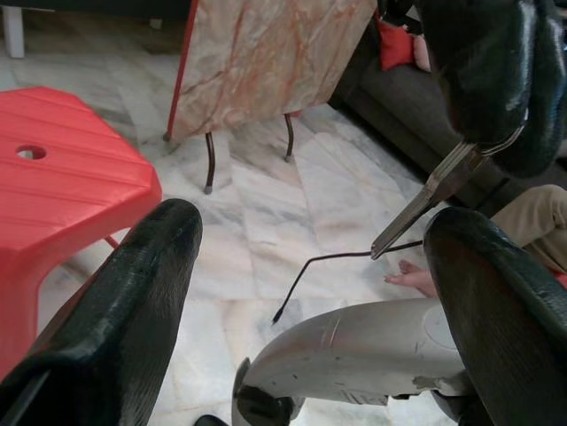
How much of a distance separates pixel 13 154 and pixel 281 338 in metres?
0.428

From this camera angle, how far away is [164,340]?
7.4cm

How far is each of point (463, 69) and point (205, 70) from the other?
80.4cm

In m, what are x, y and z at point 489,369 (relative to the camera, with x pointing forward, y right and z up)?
(0.072, 0.040, -0.031)

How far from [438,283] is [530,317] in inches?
1.30

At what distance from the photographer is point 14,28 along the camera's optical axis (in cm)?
96.8

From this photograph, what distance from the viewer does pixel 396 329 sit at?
0.328 metres

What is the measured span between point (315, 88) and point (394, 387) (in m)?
1.122

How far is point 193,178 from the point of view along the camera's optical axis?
3.713 feet

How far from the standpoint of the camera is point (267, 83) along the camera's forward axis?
1.015m

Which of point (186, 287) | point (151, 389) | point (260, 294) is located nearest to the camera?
point (151, 389)

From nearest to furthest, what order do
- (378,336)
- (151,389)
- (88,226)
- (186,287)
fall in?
1. (151,389)
2. (186,287)
3. (378,336)
4. (88,226)

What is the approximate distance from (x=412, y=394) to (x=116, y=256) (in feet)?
1.119

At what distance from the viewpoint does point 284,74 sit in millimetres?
1048

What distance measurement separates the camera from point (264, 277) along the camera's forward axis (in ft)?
3.396

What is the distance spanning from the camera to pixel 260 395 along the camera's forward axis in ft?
1.504

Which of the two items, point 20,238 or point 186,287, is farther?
point 20,238

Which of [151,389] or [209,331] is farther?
[209,331]

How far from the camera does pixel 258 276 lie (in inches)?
40.43

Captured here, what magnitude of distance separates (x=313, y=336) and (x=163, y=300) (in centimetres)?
33.7

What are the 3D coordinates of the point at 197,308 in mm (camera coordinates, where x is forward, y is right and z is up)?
(894, -239, -238)

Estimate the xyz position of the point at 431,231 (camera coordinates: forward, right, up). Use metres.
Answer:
(0.094, 0.037, -0.005)

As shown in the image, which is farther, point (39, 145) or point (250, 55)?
point (250, 55)
